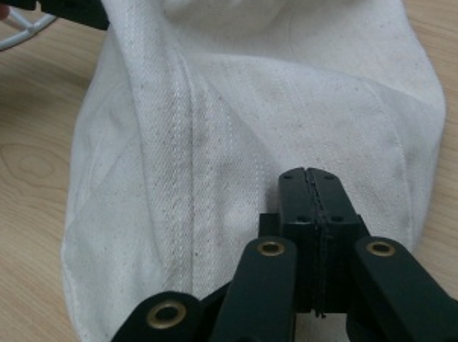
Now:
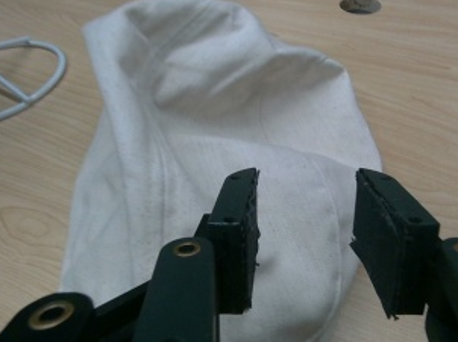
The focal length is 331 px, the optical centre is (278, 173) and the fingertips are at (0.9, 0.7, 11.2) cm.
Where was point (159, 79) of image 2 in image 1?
out of view
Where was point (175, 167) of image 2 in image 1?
[202, 80]
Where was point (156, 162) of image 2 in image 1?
[179, 71]
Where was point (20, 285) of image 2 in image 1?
[21, 229]
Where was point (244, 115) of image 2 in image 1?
[272, 37]
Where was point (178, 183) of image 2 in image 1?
[208, 102]
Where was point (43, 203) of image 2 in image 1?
[46, 140]
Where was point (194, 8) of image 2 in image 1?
out of view
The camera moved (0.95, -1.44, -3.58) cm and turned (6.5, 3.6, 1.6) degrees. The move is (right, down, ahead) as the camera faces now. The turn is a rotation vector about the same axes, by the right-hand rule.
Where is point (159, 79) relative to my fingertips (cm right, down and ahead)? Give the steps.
Same point in image 1: out of view, so can't triangulate
Estimated depth ~ 18.3 cm
Right of the camera = (x - centre x) * depth / focal length = (159 - 278) * 18.3 / 331 = -6.6 cm
Down from the camera = (y - centre y) * depth / focal length = (79 - 173) * 18.3 / 331 = -5.2 cm
Offset = (right, down, depth) - fingertips = (-6.6, -5.2, 18.3) - (0.9, 0.7, 11.2) = (-7.5, -5.9, 7.1) cm
Between the fingers? no
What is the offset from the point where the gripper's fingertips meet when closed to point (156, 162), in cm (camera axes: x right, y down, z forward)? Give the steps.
Same point in image 1: (179, 71)
Lens distortion: small
With the camera's turn undone = (179, 71) rotated by (-6.5, -3.6, -1.6) degrees = (157, 112)
Parallax in y = 112 - 162 = -50 px
Pixels from centre = 112 - 173 = -61 px
Depth = (focal length * move down - pixels from centre * move ahead) / parallax = (331 * (-1.44) - (-61) * (-3.58)) / (-50) = (-476.64 - 218.38) / (-50) = -695.02 / (-50) = 13.9 cm
Right of the camera = (x - centre x) * depth / focal length = (156 - 278) * 13.9 / 331 = -5.1 cm
Down from the camera = (y - centre y) * depth / focal length = (162 - 173) * 13.9 / 331 = -0.5 cm
Offset = (right, down, depth) - fingertips = (-5.1, -0.5, 13.9) - (0.9, 0.7, 11.2) = (-6.0, -1.2, 2.7) cm
Between the fingers? no
